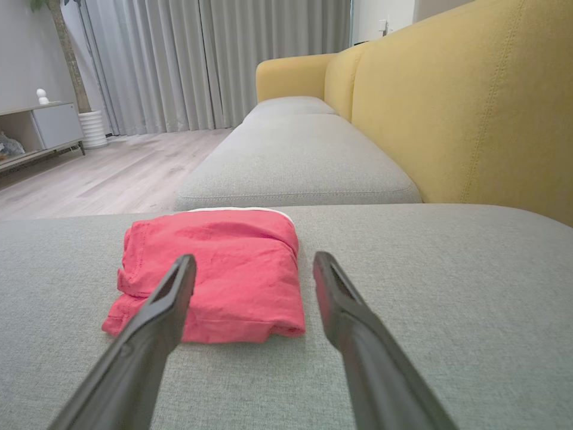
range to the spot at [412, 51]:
82 cm.
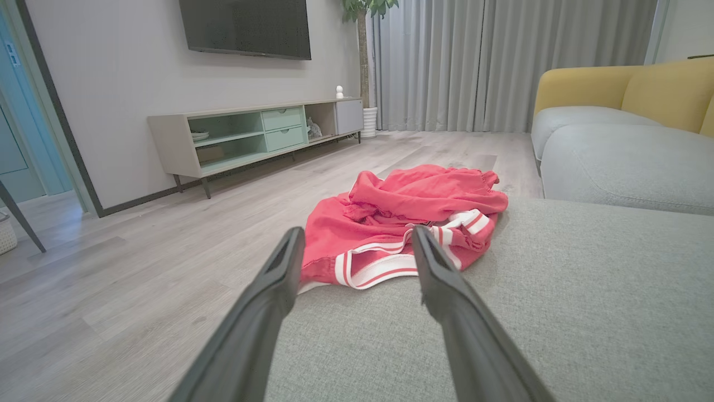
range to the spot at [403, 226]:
34 cm.
